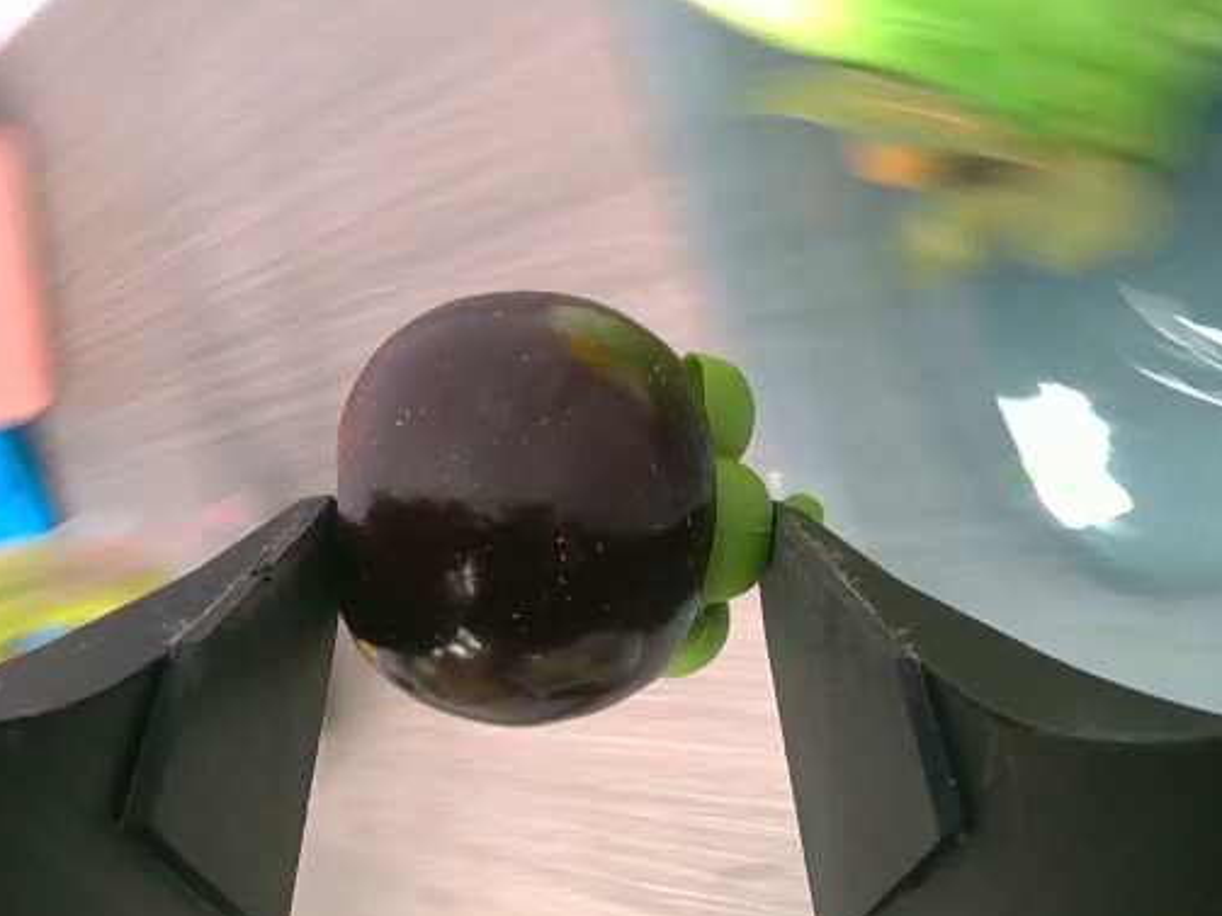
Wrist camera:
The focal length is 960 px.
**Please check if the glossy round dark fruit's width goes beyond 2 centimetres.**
Yes.

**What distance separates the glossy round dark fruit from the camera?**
11.5 centimetres from the camera.

